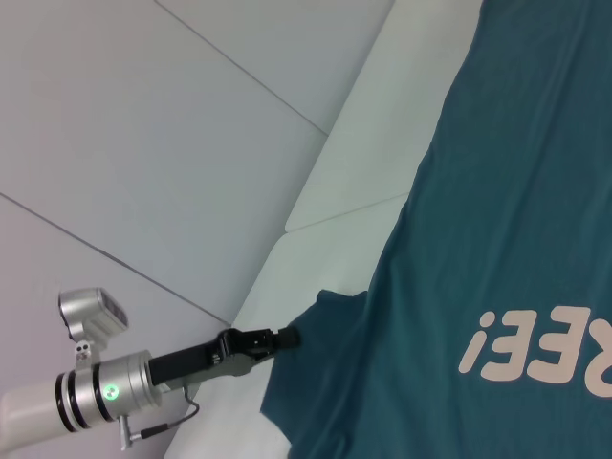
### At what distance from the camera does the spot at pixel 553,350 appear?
14.9 inches

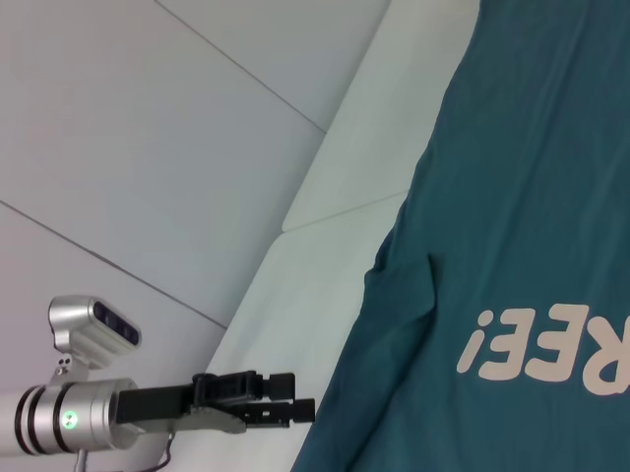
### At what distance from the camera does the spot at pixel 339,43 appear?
41.5 inches

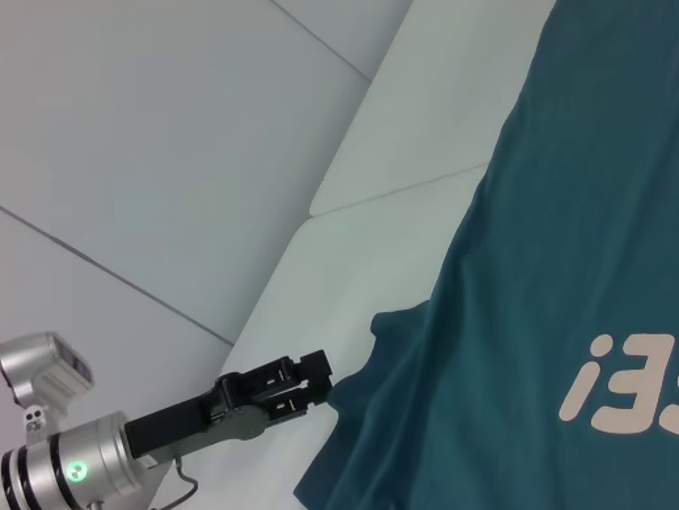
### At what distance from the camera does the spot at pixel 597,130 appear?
21.4 inches

